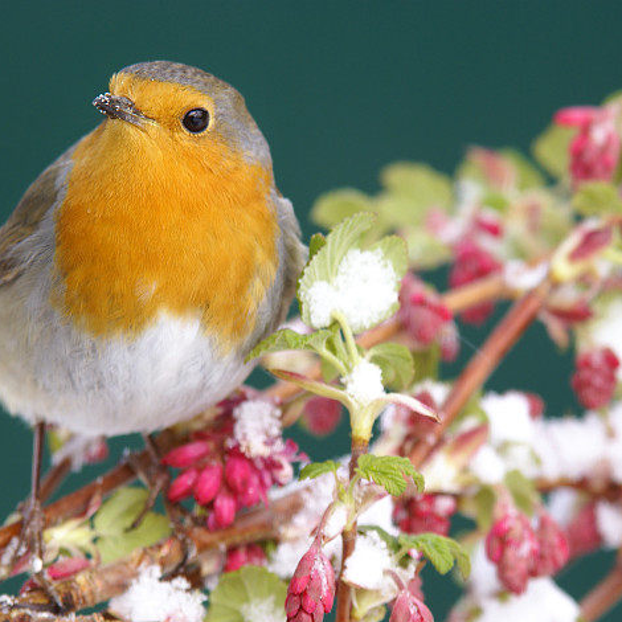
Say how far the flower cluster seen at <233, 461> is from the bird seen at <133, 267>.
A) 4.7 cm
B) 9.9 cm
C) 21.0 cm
A
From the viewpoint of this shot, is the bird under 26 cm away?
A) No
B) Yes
A
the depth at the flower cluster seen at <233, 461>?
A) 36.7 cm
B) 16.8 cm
A
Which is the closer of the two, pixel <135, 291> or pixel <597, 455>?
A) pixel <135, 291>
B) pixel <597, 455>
A
